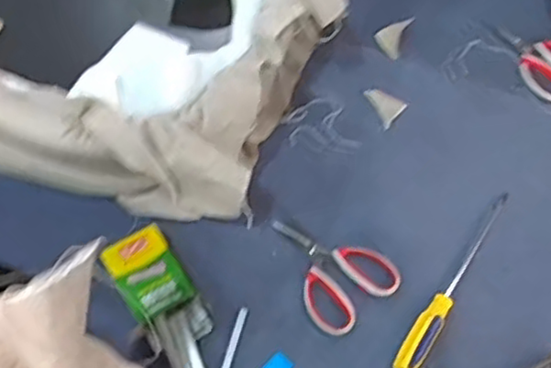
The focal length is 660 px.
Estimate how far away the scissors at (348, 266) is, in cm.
84.5
